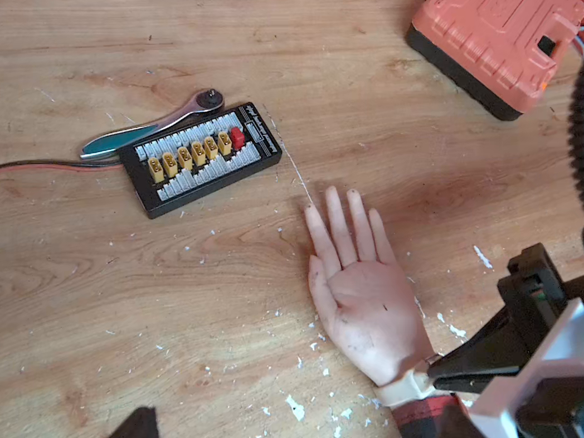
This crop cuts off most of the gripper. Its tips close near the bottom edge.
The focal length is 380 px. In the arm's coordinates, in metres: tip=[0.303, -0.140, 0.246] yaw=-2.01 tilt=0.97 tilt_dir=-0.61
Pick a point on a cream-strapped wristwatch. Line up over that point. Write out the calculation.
Cream-strapped wristwatch: pixel (413, 386)
Where the gripper would land: (225, 422)
Gap right in the picture ~ 0.148 m
Gap up in the picture ~ 0.024 m
Picture right, in the arm's axes = (cos(yaw), sin(yaw)) = (cos(-2.01), sin(-2.01)) = (-0.425, -0.905)
Picture up, in the arm's axes = (-sin(yaw), cos(yaw)) = (0.905, -0.425)
Move = gap right * picture right + gap up * picture up = 0.148 * (-0.425, -0.905) + 0.024 * (0.905, -0.425) = (-0.041, -0.144) m
Target = tip + move = (0.303, -0.140) + (-0.041, -0.144) = (0.262, -0.284) m
Distance to move = sqrt((-0.041)**2 + (-0.144)**2) = 0.150 m
Lined up before the move (within 0.02 m)? 0.150 >= 0.02, so no
